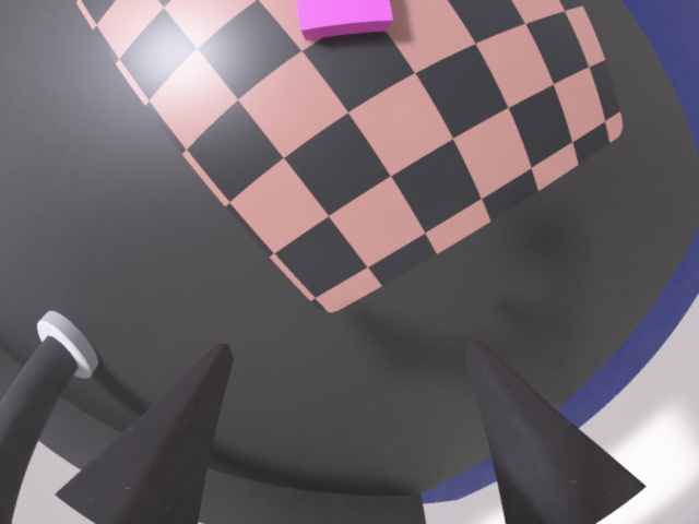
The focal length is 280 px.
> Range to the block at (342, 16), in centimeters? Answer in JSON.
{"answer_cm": 8.7}
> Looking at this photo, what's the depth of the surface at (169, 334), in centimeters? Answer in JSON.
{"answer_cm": 19.6}
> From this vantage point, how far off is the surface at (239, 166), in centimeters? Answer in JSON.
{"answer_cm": 13.6}
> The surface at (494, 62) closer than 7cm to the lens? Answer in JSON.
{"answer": false}
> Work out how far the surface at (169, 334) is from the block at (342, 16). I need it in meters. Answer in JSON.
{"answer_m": 0.244}
